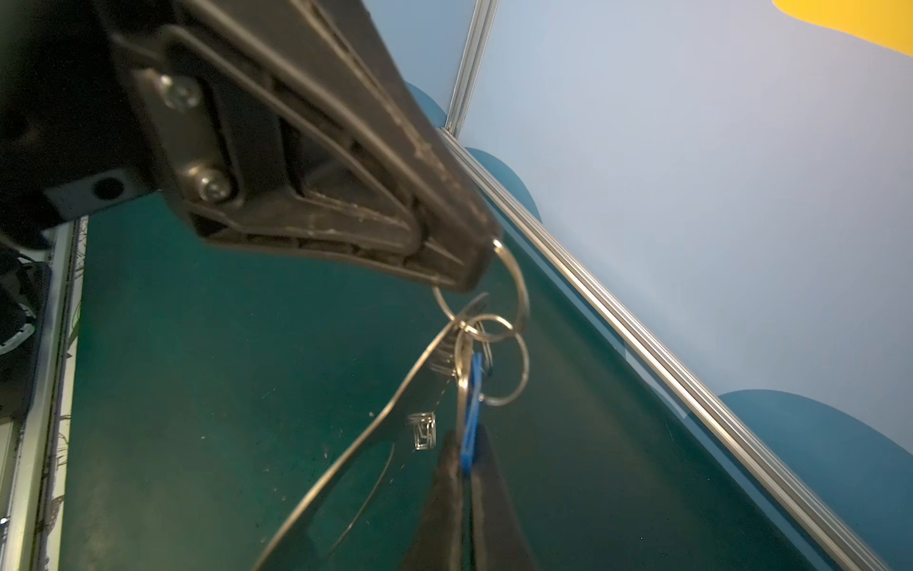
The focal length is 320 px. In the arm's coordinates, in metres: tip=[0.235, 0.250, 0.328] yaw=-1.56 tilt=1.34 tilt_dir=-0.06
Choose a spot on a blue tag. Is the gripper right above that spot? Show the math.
Blue tag: at (467, 448)
Going straight down, the gripper lands: below the picture
Offset right in the picture ≈ 0.000 m
Offset up in the picture ≈ -0.006 m (measured in the arm's xy plane; from this camera angle, the point appears above the landing spot)
Picture right, in the arm's axes = (cos(yaw), sin(yaw)) = (cos(-1.56), sin(-1.56)) = (0.011, -1.000)
Picture up, in the arm's axes = (-sin(yaw), cos(yaw)) = (1.000, 0.011)
Move = offset right · picture right + offset up · picture up = 0.000 · (0.011, -1.000) + (-0.006) · (1.000, 0.011) = (-0.006, 0.000) m
Goal = tip + move = (0.235, 0.250) + (-0.006, 0.000) = (0.229, 0.250) m
Distance to move = √((-0.006)² + 0.000²) = 0.006 m
Lined up (within 0.02 m)? 0.006 < 0.02, so yes
